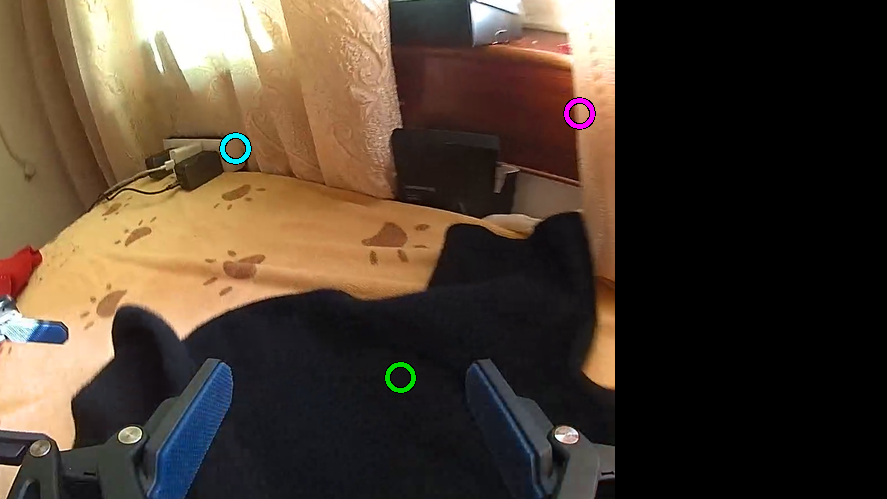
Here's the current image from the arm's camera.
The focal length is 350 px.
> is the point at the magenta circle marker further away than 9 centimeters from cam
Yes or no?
yes
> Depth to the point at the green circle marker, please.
around 18.4 centimeters
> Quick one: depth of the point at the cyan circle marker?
around 51.5 centimeters
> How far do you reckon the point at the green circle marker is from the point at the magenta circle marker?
around 20.5 centimeters
